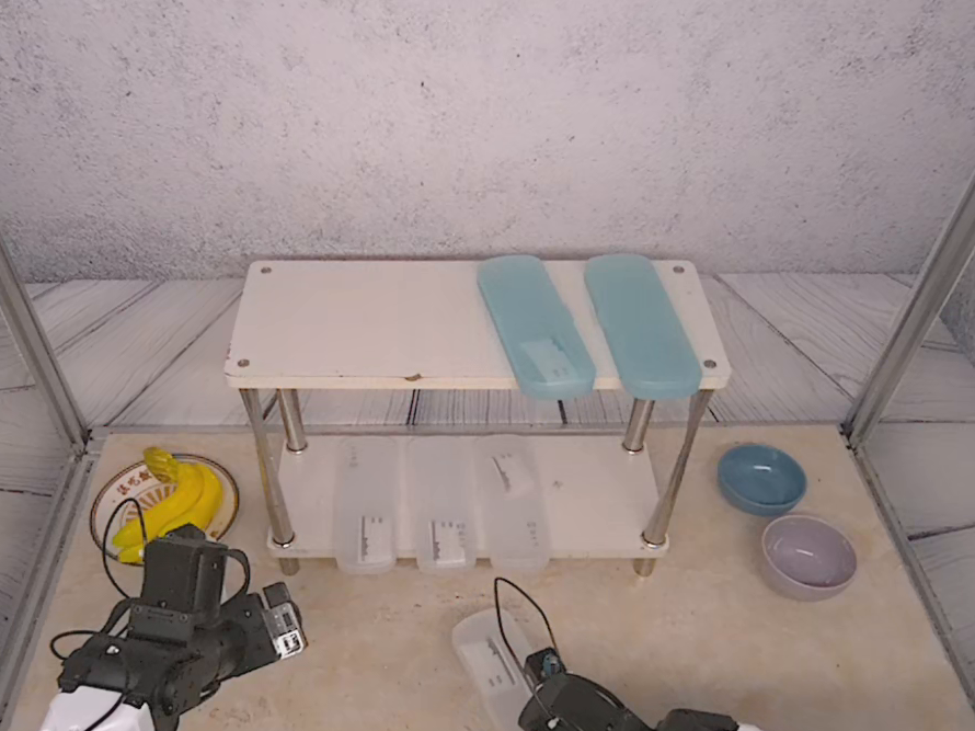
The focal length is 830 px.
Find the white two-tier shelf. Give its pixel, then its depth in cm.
(414, 326), 86.0 cm
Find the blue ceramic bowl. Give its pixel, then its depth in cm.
(759, 478), 114.8 cm
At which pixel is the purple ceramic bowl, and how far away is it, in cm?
(809, 558), 105.0 cm
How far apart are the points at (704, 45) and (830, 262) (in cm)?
34.9
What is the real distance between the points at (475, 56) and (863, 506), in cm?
78.3
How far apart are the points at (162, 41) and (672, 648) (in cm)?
88.4
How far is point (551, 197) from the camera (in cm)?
100.1
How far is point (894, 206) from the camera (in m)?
1.005
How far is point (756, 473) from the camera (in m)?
1.153
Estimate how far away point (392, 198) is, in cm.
100.2
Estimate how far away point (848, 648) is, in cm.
100.5
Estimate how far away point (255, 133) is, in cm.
94.1
